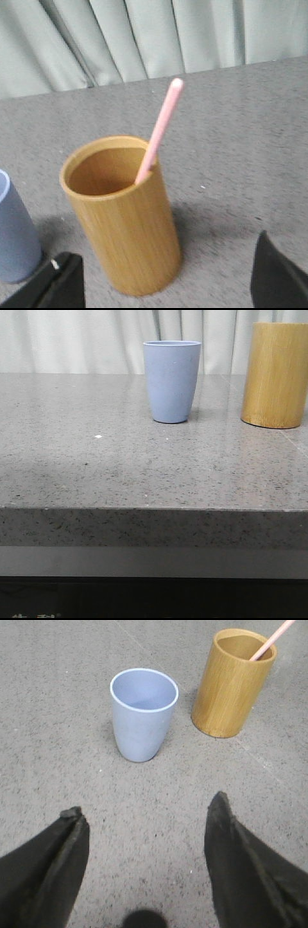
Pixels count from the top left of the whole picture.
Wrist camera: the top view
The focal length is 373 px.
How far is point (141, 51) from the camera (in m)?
0.668
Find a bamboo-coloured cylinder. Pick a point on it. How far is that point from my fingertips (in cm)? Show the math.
Where the fingertips would meet: at (167, 276), depth ≈ 11.7 cm
Bamboo-coloured cylinder: at (124, 217), depth ≈ 28.8 cm
Ahead = object depth − fingertip depth = 28.8 − 11.7 = 17.1 cm
Right of the fingertips ≈ -2.9 cm
Down from the fingertips ≈ 0.2 cm
Total distance = √(ahead² + right² + down²) = √(17.1² + (-2.9)² + 0.2²) = 17.3 cm
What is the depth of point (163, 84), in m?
0.670
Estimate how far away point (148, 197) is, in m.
0.292
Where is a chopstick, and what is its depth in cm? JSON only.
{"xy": [159, 132], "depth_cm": 25.8}
